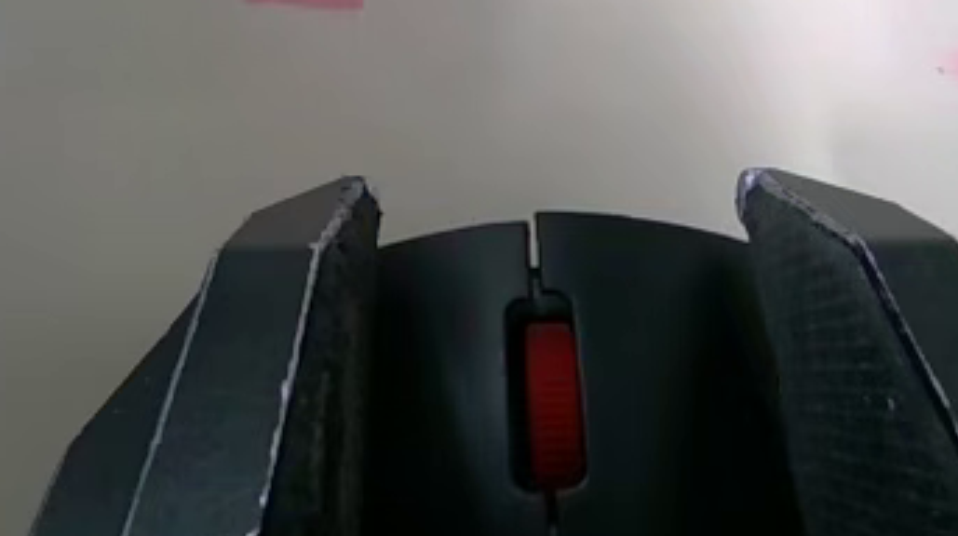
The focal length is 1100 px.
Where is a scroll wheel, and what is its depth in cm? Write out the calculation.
Position in the image: (554, 383)
Edges: (550, 321), (558, 488)
Size in the image = sqrt((558 - 550)^2 + (488 - 321)^2) = 167 px
Real size ≈ 1.4 cm
Distance = focal length * real size / size in the image = 1100 * 1.4 / 167 = 9.2 cm
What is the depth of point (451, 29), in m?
0.135
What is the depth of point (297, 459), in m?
0.065
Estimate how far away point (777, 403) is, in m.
0.091
